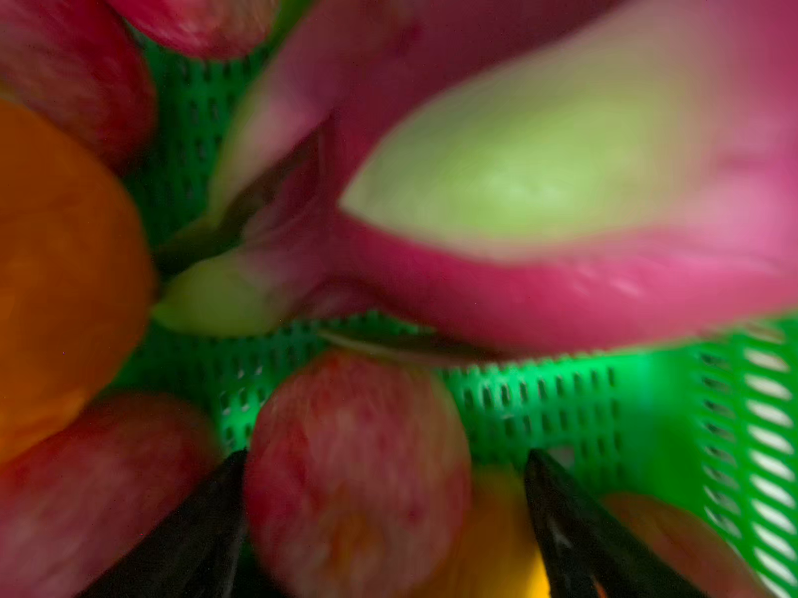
Say left or right: where is the orange fruit located at column 13, row 269 relative to the gripper in the picture?
left
I need the orange fruit located at column 13, row 269 at the green basket located at column 645, row 394. Do I move it left or right in the picture?
right
I need the image direction: is the orange fruit located at column 13, row 269 up or down from the green basket located at column 645, row 394 in this shot?
up
relative to the camera, is the green basket located at column 645, row 394 farther or closer than the orange fruit located at column 13, row 269?
farther
